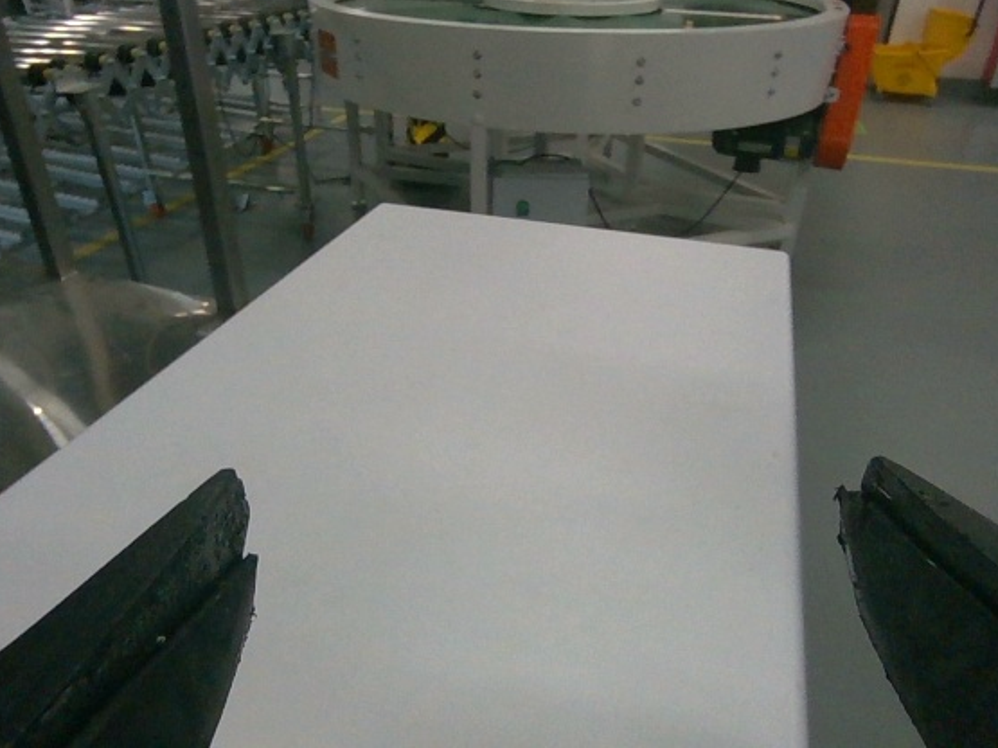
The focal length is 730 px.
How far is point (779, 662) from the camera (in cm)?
36.8
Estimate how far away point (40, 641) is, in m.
0.071
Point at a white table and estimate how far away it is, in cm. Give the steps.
Pixel: (491, 423)
Edges: (26, 476), (797, 476)
Size in pixels = 797 - 26 = 771 px
Real size ≈ 51.9 cm
Distance from the camera = focal length × real size / size in pixels = 730 × 51.9 / 771 = 49.1 cm
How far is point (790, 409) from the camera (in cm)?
55.8
